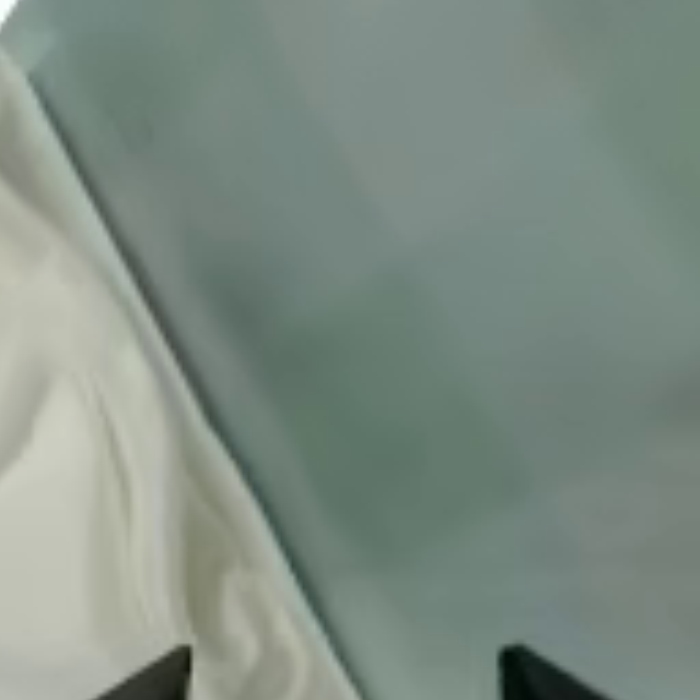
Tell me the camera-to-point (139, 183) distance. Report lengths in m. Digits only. 0.235
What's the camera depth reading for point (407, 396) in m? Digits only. 0.206
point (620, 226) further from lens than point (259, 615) No.
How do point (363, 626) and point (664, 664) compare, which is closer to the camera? point (664, 664)
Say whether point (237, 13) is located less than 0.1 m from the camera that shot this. No.
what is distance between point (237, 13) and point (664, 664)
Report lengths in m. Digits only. 0.123
